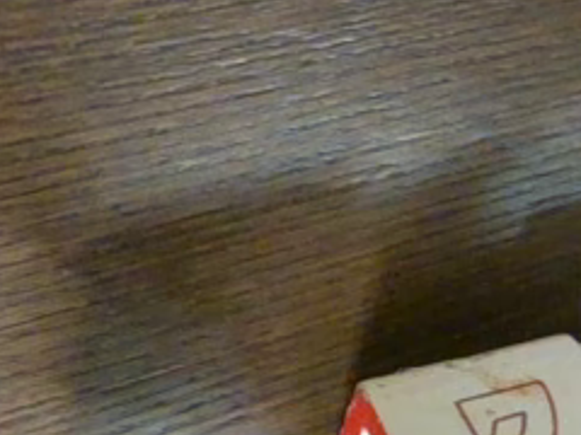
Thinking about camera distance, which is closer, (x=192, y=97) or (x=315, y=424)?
(x=192, y=97)

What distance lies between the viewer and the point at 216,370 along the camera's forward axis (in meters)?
0.100

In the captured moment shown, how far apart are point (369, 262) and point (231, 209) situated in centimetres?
2.2

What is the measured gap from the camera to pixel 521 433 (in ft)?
0.304

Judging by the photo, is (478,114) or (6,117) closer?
(6,117)

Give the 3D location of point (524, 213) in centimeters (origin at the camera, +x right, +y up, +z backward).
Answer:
(3.2, 0.0, -11.2)

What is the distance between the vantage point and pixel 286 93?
0.297 ft

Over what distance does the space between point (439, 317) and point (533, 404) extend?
0.81 inches

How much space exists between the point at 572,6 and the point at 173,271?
59 millimetres

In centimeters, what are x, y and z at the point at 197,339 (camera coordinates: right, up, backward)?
(-1.2, -1.5, -9.7)

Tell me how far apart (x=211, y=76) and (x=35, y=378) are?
0.133 feet

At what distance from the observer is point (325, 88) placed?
0.092 metres

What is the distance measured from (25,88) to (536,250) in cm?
7.4

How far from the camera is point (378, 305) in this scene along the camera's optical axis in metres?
0.107

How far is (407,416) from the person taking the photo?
93 mm

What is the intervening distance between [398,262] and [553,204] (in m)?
0.025

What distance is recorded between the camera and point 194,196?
90 millimetres

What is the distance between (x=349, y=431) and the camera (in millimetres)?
102

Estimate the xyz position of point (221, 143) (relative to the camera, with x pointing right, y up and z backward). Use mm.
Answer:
(-8, 8, -89)

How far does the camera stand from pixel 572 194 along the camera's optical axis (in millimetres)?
115
